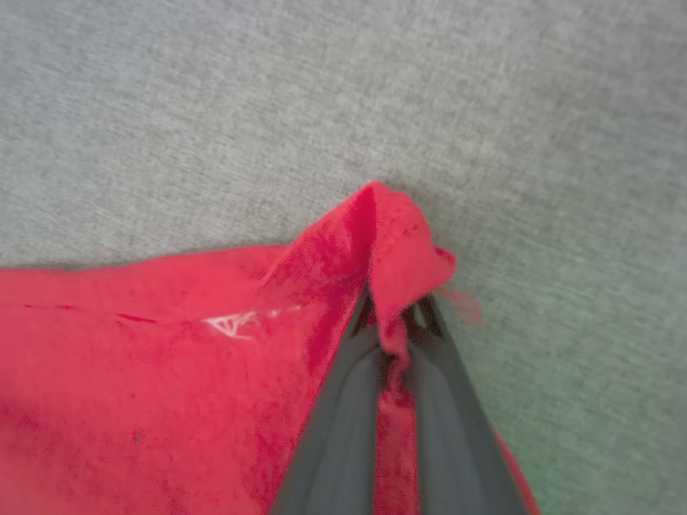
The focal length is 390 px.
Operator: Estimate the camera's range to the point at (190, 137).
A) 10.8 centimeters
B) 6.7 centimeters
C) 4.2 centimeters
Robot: A
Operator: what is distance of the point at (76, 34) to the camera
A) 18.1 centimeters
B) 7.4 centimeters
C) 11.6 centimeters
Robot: C
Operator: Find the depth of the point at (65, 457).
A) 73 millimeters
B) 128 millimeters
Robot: B
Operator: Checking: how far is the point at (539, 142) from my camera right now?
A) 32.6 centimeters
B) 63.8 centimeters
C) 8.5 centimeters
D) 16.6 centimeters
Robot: C
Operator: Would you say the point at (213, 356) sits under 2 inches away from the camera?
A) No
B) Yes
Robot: A
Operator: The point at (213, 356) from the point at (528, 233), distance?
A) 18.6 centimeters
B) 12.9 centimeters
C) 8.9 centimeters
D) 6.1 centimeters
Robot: C
